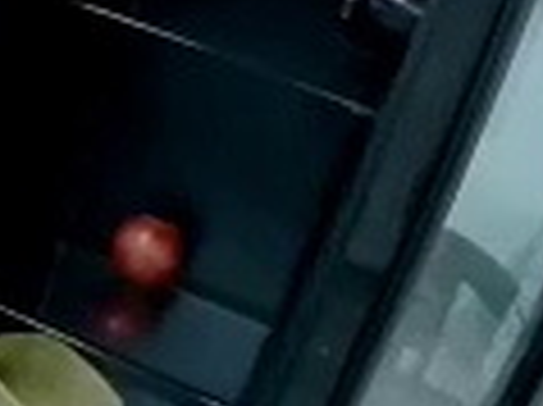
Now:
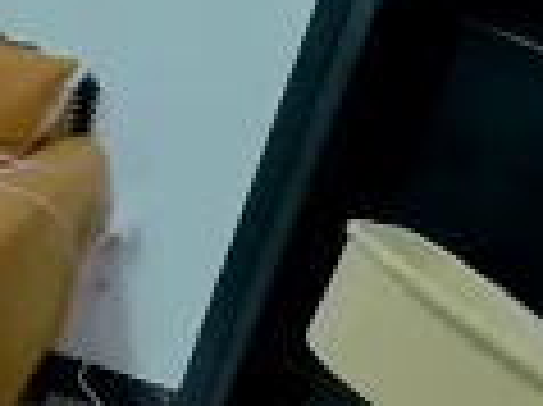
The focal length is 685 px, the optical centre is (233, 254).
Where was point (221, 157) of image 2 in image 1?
out of view
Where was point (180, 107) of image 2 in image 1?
out of view
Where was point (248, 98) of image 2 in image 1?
hidden
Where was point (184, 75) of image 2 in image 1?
out of view
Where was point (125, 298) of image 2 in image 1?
out of view
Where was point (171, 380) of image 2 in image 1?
out of view
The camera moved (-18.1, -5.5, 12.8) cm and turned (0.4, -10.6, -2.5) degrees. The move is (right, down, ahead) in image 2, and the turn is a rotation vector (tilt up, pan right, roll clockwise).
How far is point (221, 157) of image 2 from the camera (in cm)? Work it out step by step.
Same point in image 1: out of view, so can't triangulate
Depth by eye ≈ 109.0 cm
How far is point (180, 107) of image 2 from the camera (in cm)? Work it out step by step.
Same point in image 1: out of view, so can't triangulate
Depth by eye ≈ 106.6 cm
